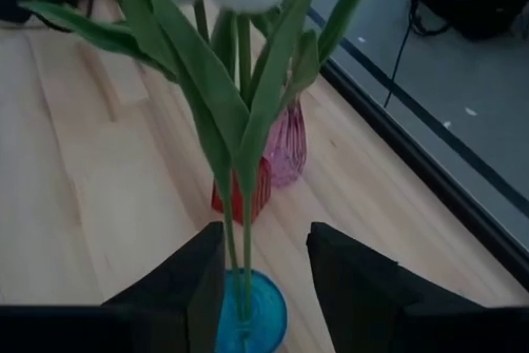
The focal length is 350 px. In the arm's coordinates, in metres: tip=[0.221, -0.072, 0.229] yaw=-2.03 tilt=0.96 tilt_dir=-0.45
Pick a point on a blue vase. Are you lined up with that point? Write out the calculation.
Blue vase: at (250, 338)
Spot straight below the gripper: (252, 344)
Error right in the image ≈ -0.002 m
Error up in the image ≈ 0.004 m
Image right, in the arm's axes = (cos(yaw), sin(yaw)) = (cos(-2.03), sin(-2.03)) = (-0.443, -0.896)
Image up, in the arm's axes = (-sin(yaw), cos(yaw)) = (0.896, -0.443)
Move = error right · image right + error up · image up = -0.002 · (-0.443, -0.896) + 0.004 · (0.896, -0.443) = (0.004, 0.000) m
Target = tip + move = (0.221, -0.072) + (0.004, 0.000) = (0.225, -0.072) m
Distance to move = √(0.004² + 0.000²) = 0.004 m
Lined up (within 0.02 m)? 0.004 < 0.02, so yes
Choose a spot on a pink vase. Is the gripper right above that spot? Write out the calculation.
Pink vase: at (285, 153)
Spot straight below the gripper: (252, 344)
Error right in the image ≈ 0.040 m
Error up in the image ≈ 0.198 m
Image right, in the arm's axes = (cos(yaw), sin(yaw)) = (cos(-2.03), sin(-2.03)) = (-0.443, -0.896)
Image up, in the arm's axes = (-sin(yaw), cos(yaw)) = (0.896, -0.443)
Move = error right · image right + error up · image up = 0.040 · (-0.443, -0.896) + 0.198 · (0.896, -0.443) = (0.160, -0.124) m
Target = tip + move = (0.221, -0.072) + (0.160, -0.124) = (0.381, -0.196) m
Distance to move = √(0.160² + (-0.124)²) = 0.202 m
Lined up (within 0.02 m)? 0.202 ≥ 0.02, so no
